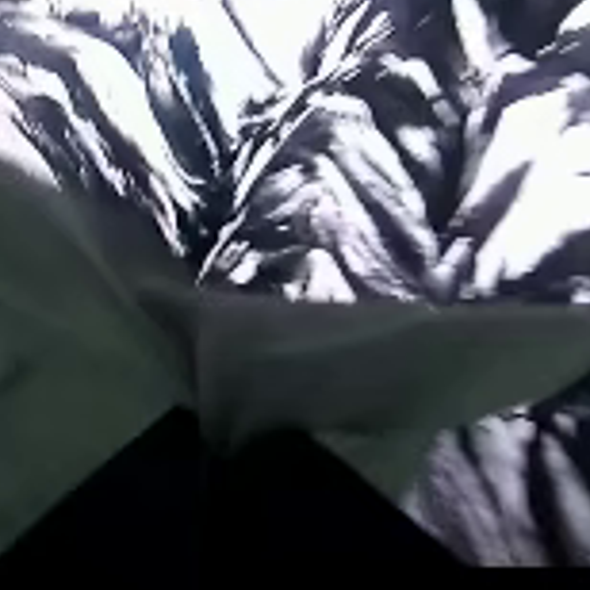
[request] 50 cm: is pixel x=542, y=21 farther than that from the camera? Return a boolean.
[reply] false
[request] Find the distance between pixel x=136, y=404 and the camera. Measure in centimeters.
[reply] 36
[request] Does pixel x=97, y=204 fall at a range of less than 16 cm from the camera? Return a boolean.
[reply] false
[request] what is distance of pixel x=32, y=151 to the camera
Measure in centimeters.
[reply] 36
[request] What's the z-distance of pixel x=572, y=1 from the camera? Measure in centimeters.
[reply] 33
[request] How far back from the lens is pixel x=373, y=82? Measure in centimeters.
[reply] 34
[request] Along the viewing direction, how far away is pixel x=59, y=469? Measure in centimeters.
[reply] 37
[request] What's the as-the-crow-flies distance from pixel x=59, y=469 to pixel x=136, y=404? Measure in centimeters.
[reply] 4
